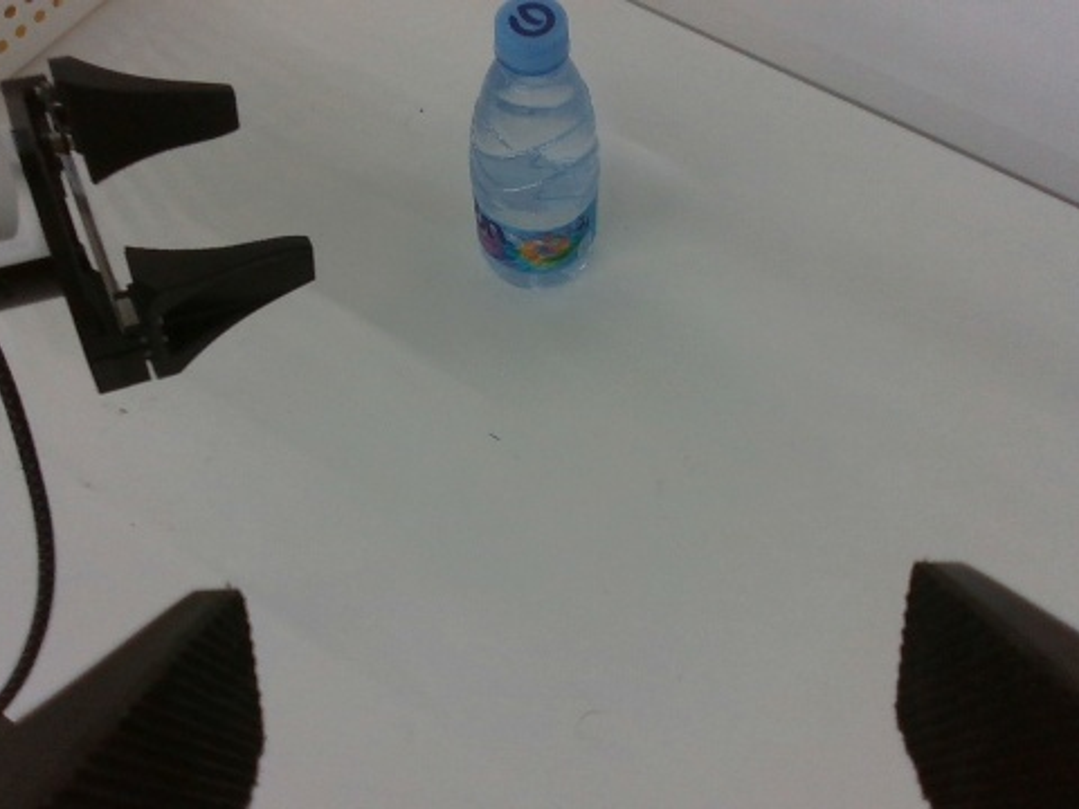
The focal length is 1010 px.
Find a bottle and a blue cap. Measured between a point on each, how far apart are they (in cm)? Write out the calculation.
Bottle: at (531, 131), depth ≈ 47.5 cm
Blue cap: at (522, 48), depth ≈ 44.1 cm
Gap in the image plane ≈ 2.7 cm
Depth gap = 47.5 - 44.1 = 3.4 cm
Straight-line distance = √(gap in the image plane² + depth gap²) = √(2.7² + 3.4²) = 4.3 cm
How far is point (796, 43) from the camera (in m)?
0.665
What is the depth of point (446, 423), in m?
0.531
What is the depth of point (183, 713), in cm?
10.5
